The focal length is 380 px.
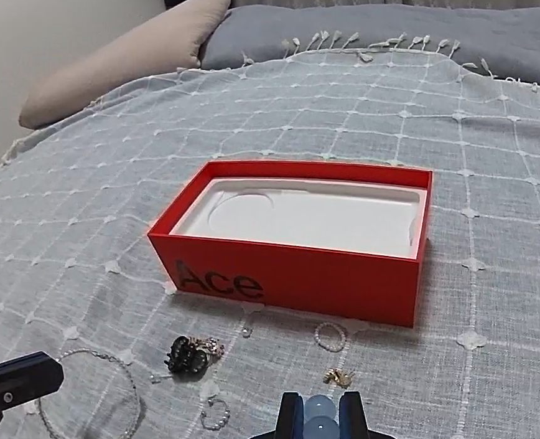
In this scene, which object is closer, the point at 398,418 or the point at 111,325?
the point at 398,418

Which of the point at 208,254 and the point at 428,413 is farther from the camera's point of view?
the point at 208,254

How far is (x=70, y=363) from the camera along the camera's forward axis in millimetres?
246

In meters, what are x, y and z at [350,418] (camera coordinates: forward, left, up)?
(0.090, -0.021, -0.052)

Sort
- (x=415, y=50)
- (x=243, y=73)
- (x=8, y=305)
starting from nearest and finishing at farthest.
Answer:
(x=8, y=305), (x=415, y=50), (x=243, y=73)

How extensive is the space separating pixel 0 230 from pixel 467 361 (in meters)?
0.61

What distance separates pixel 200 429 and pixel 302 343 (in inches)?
3.17

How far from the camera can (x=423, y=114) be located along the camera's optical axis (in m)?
0.48

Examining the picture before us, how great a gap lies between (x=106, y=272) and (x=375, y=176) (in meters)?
0.24

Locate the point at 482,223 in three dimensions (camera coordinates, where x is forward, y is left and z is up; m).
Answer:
(0.282, -0.173, 0.003)

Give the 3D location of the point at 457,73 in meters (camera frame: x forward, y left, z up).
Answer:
(0.587, -0.312, 0.274)

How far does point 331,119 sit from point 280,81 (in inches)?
10.01

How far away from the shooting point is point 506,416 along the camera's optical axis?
0.497ft

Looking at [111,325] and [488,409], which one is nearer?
[488,409]

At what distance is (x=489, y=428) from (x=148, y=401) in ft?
0.65

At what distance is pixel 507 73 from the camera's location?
60.4cm

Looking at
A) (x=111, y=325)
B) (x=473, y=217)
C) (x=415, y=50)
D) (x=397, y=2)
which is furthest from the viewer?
(x=397, y=2)

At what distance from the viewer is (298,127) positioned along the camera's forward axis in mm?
488

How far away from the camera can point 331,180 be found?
281 mm

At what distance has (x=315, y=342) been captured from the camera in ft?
0.73

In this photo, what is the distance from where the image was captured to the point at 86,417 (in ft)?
0.67

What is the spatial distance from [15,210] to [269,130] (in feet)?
1.37

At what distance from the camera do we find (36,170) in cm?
64.5
